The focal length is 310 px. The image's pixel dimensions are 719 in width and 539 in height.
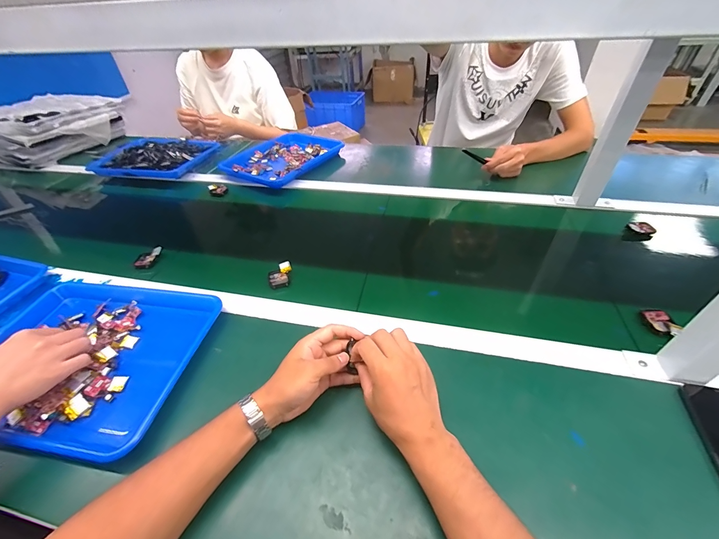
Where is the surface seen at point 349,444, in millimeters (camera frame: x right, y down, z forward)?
(-11, 206, 371)

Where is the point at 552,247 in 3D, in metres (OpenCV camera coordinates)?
(0.497, -0.056, 0.807)

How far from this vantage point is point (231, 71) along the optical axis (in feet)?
3.53

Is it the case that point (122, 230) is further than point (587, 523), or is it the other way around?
point (122, 230)

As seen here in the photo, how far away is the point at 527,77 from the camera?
2.894 ft

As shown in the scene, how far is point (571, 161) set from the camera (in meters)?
0.86

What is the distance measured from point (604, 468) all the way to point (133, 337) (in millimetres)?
636

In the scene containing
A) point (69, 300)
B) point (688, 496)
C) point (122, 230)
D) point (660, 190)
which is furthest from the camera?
point (122, 230)

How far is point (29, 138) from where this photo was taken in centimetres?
96.4

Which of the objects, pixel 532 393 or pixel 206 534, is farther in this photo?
pixel 532 393

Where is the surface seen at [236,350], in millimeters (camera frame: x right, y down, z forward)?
(-188, 123, 480)

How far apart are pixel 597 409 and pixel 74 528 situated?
54.2 cm

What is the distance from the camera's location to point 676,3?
0.22 m

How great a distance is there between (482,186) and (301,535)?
0.80m

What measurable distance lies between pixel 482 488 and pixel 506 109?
3.284 feet

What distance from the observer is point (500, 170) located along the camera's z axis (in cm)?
78.4

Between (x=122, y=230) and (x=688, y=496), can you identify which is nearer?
(x=688, y=496)

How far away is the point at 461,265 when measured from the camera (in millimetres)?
1077

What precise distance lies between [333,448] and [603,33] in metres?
0.46

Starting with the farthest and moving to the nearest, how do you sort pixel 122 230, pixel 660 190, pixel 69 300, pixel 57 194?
pixel 122 230, pixel 57 194, pixel 660 190, pixel 69 300

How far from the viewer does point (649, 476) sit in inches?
12.71

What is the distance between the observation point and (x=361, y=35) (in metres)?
0.27

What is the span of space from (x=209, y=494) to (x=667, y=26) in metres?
0.56
